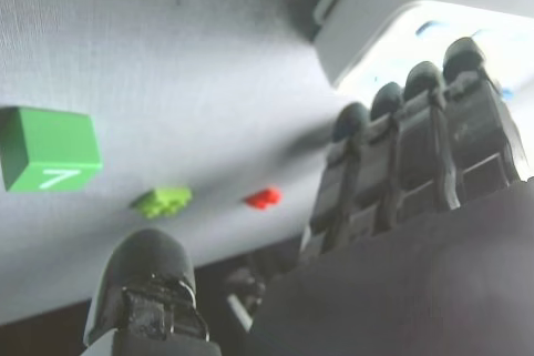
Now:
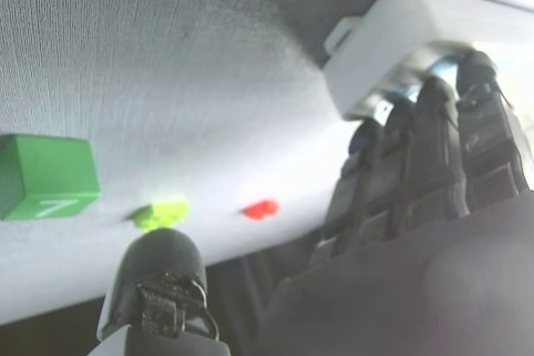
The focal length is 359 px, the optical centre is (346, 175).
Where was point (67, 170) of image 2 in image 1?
[69, 141]
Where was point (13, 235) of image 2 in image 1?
[20, 220]
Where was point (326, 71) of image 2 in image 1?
[316, 44]
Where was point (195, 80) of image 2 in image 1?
[189, 52]
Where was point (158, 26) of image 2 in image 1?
out of view
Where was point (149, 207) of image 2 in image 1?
[151, 191]
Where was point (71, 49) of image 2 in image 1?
[69, 16]
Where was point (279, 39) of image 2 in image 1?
[268, 8]
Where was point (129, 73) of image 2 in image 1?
[125, 43]
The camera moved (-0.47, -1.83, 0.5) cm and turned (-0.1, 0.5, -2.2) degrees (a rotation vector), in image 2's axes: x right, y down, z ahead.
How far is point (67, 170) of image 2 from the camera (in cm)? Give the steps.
Match in image 1: (69, 141)
Lens distortion: small
Corrected for the turn = (69, 141) rotated by (0.1, -0.5, 2.2) degrees = (65, 129)
Shift in y = 129 − 170 = -41 px
Pixels from centre = 129 − 175 = -46 px
Depth = (focal length × move down − pixels from centre × move ahead) ÷ shift = (359 × (-1.83) − (-46) × 0.5) ÷ (-41) = (-656.97 − (-23)) ÷ (-41) = -633.97 ÷ (-41) = 15.5 cm
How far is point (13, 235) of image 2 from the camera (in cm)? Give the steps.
Match in image 1: (20, 220)
Lens distortion: too large to triangulate
Depth by eye ≈ 23.0 cm
